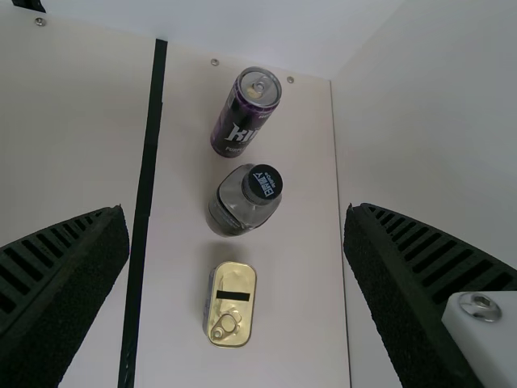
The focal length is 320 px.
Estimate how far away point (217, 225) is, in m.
0.418
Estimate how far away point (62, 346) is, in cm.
6.8
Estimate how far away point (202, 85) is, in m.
0.515
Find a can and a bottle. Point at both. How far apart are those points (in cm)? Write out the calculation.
Can: pixel (255, 93), depth ≈ 36.5 cm
Bottle: pixel (246, 198), depth ≈ 32.6 cm
Offset across the image ≈ 12.1 cm
Depth offset = 36.5 - 32.6 = 3.9 cm
Straight-line distance = sqrt(offset across the image^2 + depth offset^2) = sqrt(12.1^2 + 3.9^2) = 12.7 cm
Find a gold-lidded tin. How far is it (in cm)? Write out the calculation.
Position in the image: (230, 298)
Edges: (224, 347), (233, 262)
Apparent size = sqrt((233 - 224)^2 + (347 - 262)^2) = 85 px
Real size ≈ 10.0 cm
Distance from the camera = focal length * real size / apparent size = 320 * 10.0 / 85 = 37.6 cm
